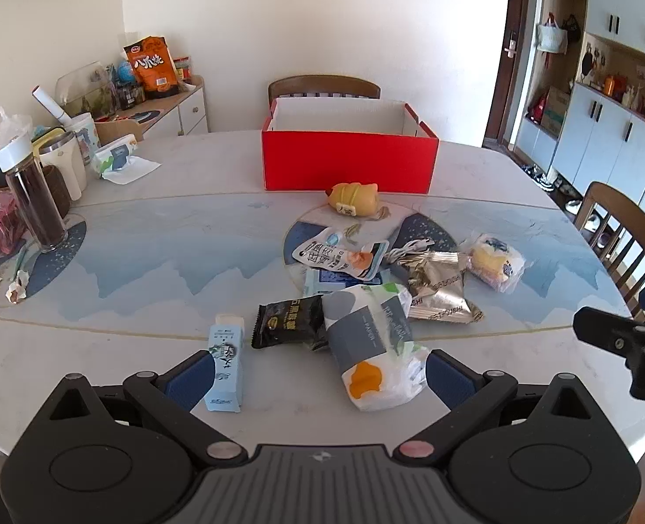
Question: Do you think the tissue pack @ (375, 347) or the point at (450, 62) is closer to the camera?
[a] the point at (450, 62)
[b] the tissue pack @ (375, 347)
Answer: b

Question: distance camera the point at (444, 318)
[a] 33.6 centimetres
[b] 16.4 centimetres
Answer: a

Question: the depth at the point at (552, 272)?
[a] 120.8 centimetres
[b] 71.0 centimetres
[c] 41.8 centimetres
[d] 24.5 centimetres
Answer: c

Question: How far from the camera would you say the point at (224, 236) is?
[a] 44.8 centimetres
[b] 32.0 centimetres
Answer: a

